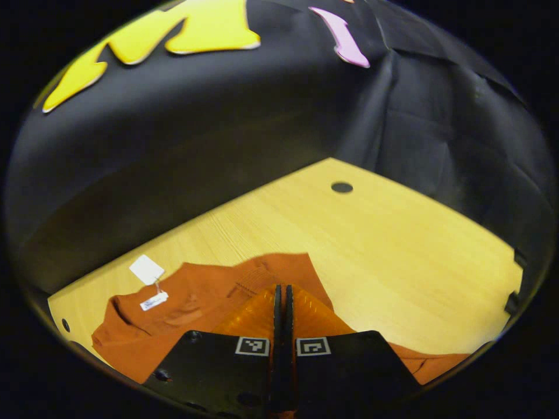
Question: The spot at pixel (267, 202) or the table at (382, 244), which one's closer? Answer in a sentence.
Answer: Of the table at (382, 244) and the spot at pixel (267, 202), the one in front from the camera's view is the table at (382, 244).

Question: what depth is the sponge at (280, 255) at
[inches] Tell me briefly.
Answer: The camera can't see the sponge from here.

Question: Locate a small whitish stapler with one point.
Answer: This photo doesn't show any small whitish stapler.

